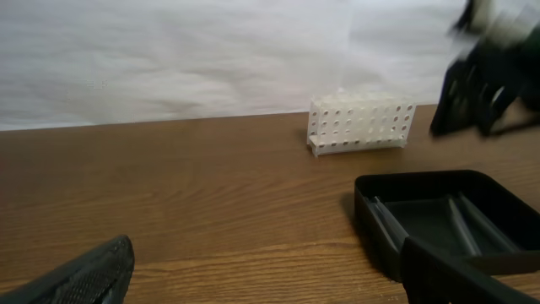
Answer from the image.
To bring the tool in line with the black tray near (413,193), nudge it right.
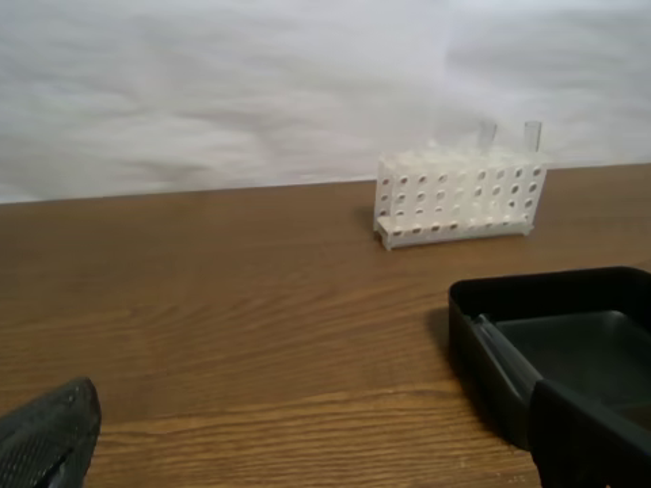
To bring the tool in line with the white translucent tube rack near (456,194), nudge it right.
